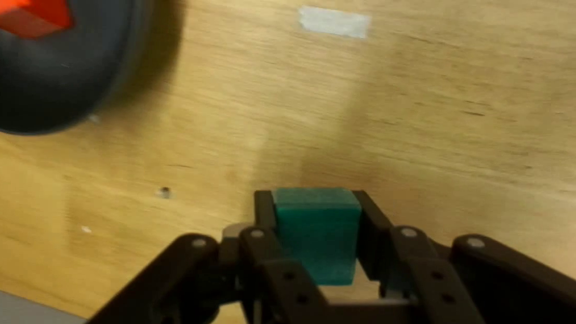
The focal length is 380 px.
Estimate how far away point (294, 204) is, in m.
0.15
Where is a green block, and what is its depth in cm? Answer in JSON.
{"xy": [319, 239], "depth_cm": 14.9}
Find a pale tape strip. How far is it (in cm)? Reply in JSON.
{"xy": [334, 21], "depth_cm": 22.8}
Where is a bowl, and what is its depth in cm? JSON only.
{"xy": [51, 98], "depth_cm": 25.8}
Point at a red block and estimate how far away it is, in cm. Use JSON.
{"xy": [35, 21], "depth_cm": 23.8}
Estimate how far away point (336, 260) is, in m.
0.15
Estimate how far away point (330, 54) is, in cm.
23.5
